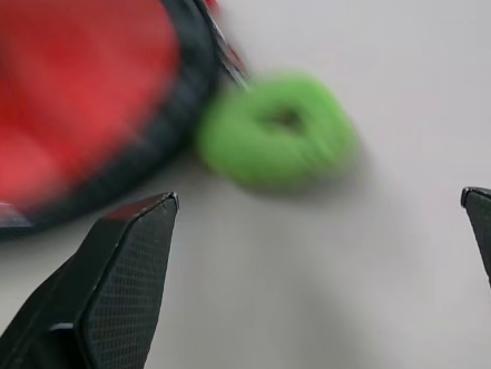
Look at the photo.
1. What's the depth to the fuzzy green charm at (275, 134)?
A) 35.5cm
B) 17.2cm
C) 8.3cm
B
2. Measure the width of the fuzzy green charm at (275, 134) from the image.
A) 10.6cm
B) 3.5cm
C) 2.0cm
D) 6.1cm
D
